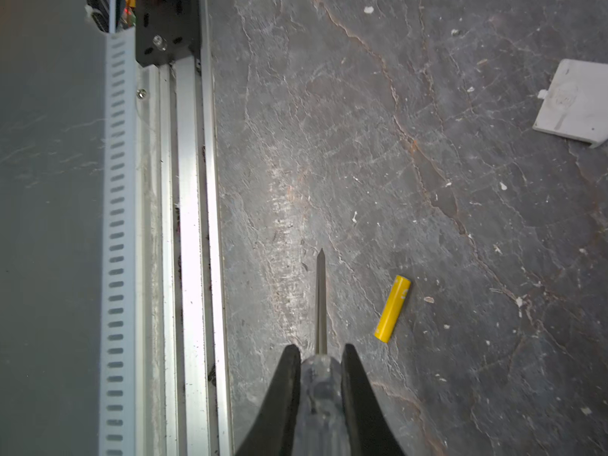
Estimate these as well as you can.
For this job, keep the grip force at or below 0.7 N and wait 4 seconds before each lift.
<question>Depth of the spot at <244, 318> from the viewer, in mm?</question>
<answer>214 mm</answer>
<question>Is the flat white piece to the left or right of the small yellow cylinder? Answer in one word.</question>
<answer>Right</answer>
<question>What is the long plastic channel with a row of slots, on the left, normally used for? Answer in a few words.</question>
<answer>Routing and tidying wires</answer>
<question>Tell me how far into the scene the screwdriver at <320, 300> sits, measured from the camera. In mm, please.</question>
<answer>194 mm</answer>
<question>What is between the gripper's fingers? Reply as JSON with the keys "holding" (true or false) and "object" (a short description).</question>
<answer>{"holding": true, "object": "tool with a clear handle and a thin pointed metal shaft"}</answer>
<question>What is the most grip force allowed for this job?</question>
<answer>The most grip force allowed is 0.7 N.</answer>
